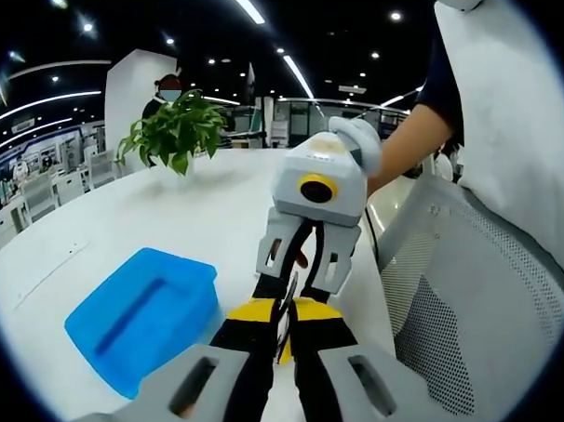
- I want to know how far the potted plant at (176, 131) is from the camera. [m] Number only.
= 0.462
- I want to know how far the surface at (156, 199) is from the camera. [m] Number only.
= 0.527
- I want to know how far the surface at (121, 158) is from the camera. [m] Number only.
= 0.455
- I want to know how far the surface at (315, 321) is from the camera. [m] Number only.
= 0.080
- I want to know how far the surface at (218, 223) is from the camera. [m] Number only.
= 0.398
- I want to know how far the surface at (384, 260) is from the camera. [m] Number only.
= 0.296
